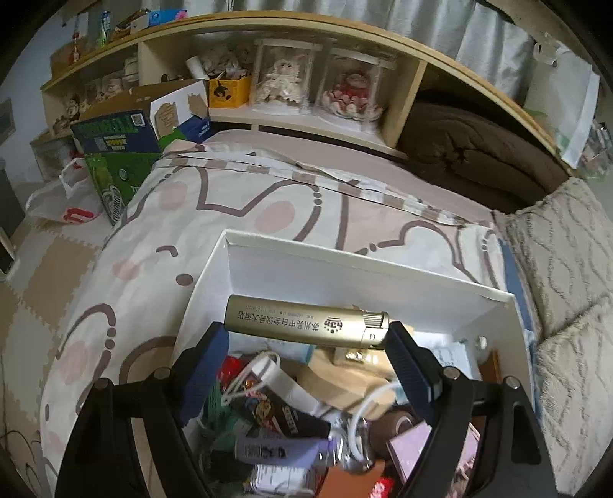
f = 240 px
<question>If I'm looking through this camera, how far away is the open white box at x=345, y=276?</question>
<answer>18.6 centimetres</answer>
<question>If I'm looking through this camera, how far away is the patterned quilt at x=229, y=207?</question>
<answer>31.3 centimetres</answer>
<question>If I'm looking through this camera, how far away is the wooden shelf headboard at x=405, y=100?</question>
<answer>39.5 centimetres</answer>
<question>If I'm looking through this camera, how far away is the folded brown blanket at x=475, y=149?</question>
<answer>36.7 centimetres</answer>
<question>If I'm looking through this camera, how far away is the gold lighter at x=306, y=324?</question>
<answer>10.7 centimetres</answer>
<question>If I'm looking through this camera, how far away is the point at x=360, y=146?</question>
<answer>51.6 centimetres</answer>
